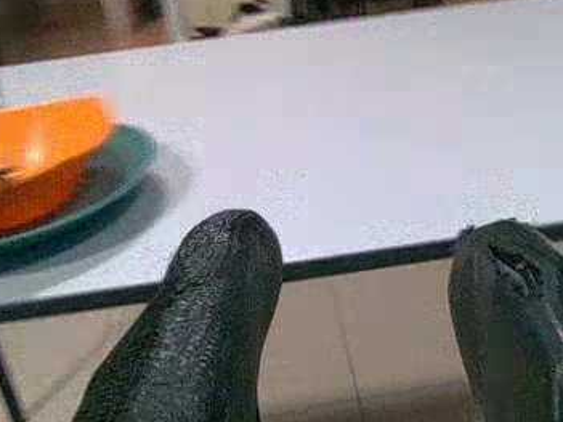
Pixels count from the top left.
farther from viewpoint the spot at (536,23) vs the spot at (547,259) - The spot at (536,23)
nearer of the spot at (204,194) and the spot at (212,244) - The spot at (212,244)
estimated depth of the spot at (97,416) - 2.4 inches
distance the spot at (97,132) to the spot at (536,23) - 23.5 inches
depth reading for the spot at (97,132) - 19.8 inches
